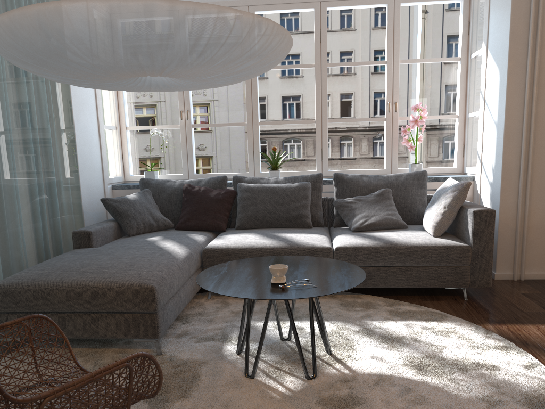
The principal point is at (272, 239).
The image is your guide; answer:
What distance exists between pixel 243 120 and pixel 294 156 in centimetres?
788

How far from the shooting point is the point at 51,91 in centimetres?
360

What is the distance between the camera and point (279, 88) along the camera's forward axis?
58.5 meters

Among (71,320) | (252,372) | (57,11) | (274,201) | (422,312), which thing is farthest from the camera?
(274,201)

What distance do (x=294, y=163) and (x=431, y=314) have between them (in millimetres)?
57276

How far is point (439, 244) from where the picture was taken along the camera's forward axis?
3.31m

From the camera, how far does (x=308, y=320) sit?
3.02m

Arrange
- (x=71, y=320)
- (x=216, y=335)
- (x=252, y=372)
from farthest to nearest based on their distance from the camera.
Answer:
1. (x=216, y=335)
2. (x=71, y=320)
3. (x=252, y=372)

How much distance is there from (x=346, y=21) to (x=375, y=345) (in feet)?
192

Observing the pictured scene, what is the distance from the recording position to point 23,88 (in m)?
3.25

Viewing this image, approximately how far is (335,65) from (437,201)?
1.83 m

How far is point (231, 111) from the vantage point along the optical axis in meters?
59.5

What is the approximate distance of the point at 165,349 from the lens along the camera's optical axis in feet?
8.66

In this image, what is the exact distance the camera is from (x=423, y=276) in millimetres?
3326

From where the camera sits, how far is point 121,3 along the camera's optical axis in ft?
5.60

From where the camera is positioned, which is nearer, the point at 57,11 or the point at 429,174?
the point at 57,11

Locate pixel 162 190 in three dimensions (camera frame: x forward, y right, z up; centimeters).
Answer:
(427, -100, 45)

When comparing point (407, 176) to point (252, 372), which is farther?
point (407, 176)

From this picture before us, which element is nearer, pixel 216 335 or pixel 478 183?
pixel 216 335

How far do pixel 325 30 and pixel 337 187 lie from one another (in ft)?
5.18

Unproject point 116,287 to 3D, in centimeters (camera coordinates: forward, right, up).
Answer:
(250, -83, -25)

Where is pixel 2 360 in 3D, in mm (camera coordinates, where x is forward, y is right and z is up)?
(2558, -1468, -654)

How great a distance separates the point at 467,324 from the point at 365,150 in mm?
55492
